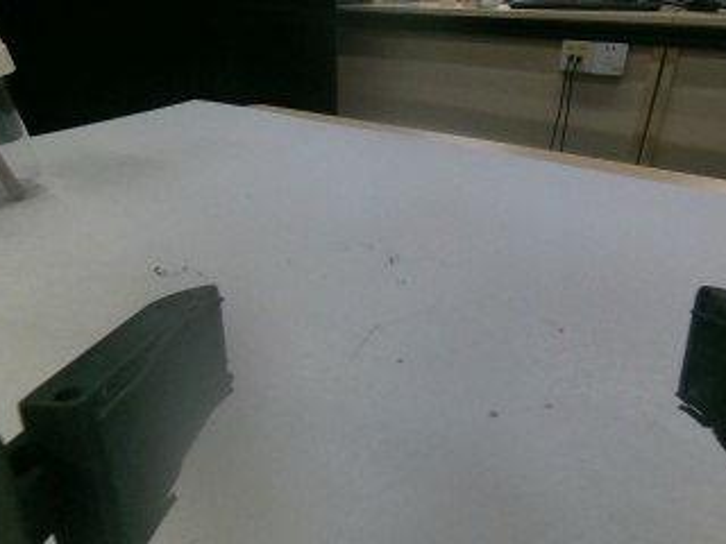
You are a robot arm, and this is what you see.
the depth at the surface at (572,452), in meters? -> That's 0.163 meters.
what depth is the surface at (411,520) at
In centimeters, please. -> I'd say 14.8 centimeters.
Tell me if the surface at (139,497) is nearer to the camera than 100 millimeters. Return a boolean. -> true
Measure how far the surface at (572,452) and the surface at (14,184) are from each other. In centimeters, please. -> I'd say 41.4 centimeters.
